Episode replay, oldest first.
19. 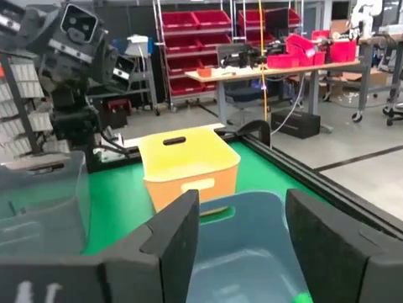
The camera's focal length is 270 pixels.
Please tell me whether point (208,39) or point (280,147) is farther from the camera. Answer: Point (208,39)
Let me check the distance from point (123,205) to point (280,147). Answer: About 7.5 feet
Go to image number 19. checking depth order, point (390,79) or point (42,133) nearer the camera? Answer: Point (42,133)
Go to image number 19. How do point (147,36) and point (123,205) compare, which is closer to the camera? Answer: Point (123,205)
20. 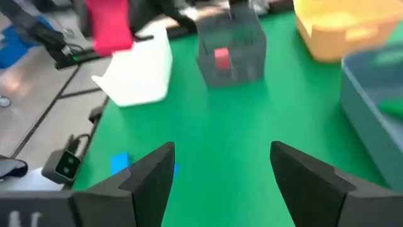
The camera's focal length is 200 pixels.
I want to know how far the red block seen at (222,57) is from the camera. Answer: About 1.2 feet
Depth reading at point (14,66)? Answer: About 8.5 feet
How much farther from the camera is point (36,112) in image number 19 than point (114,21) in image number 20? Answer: 6.9 feet
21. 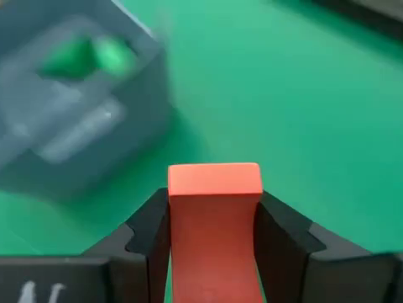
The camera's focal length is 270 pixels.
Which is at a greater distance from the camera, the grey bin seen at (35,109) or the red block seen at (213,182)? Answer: The grey bin
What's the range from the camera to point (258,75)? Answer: About 0.6 feet
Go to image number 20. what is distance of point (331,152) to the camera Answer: About 0.9 feet
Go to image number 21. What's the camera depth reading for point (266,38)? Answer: About 0.7 feet
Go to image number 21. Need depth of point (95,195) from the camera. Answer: About 0.6 feet
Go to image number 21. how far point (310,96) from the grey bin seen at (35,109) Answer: About 0.7 feet
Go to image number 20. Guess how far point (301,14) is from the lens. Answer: About 1.4 feet
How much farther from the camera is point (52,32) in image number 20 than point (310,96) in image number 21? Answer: 1.4 feet
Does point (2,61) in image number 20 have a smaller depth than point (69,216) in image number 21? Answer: No
